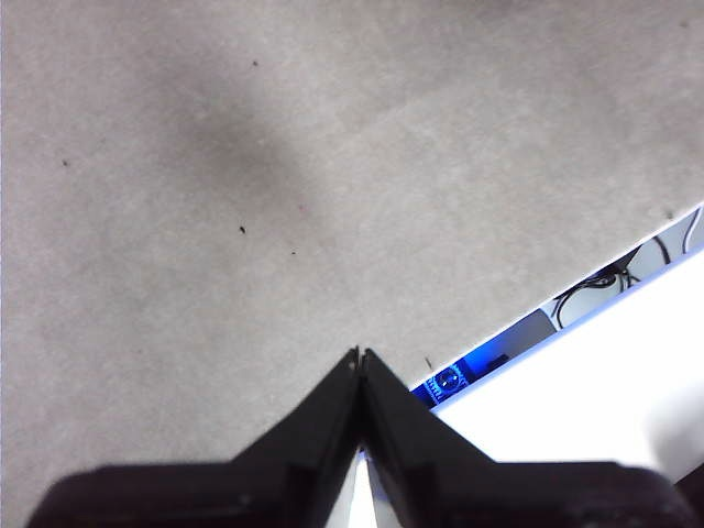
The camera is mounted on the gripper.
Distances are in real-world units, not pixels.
Q: Give an estimate of the distance between point x=626, y=168 and point x=349, y=382. Tell me briefly.
A: Somewhere around 14 inches.
Q: What is the distance between the camera and point x=688, y=173? Tell me briefly.
A: Roughly 15 inches.
Q: Point x=73, y=376 and point x=194, y=366: distance? Tell me briefly.
A: About 3 inches.
Q: From the camera, how far is point x=626, y=168? Tell me briefly.
A: Somewhere near 15 inches.
Q: Which is farther away in this picture, point x=349, y=382 or point x=437, y=295? Tell me briefly.
A: Point x=437, y=295 is the more distant one.
Q: i need the depth for point x=409, y=233
Tell me briefly.
A: That's 14 inches.
